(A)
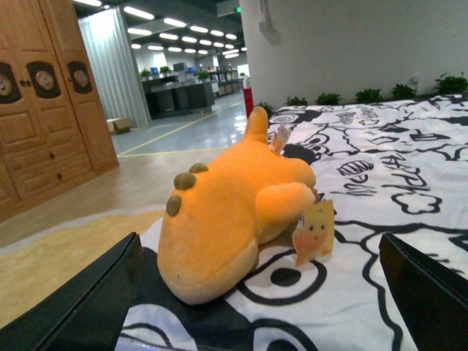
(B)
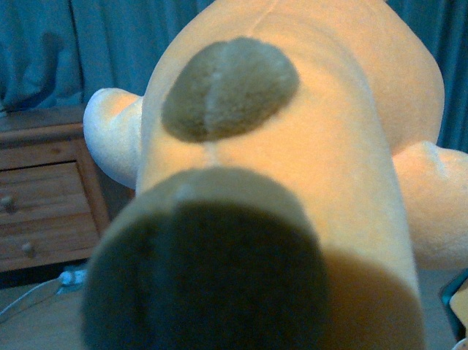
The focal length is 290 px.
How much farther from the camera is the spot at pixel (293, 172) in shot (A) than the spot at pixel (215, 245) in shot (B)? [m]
0.293
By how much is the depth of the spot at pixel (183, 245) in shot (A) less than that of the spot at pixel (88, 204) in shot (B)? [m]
0.590
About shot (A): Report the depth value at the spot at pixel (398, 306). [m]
0.091
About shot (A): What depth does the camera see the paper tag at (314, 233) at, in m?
0.304
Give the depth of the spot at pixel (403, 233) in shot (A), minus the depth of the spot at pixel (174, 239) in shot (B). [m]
0.273
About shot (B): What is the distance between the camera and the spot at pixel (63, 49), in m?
0.894
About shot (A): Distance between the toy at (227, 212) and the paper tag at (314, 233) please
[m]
0.097
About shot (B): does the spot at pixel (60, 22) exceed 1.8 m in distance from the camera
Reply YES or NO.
NO
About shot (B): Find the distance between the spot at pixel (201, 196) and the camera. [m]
0.072
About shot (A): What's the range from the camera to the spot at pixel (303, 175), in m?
0.374
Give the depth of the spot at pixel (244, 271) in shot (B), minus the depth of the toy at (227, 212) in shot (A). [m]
-0.212
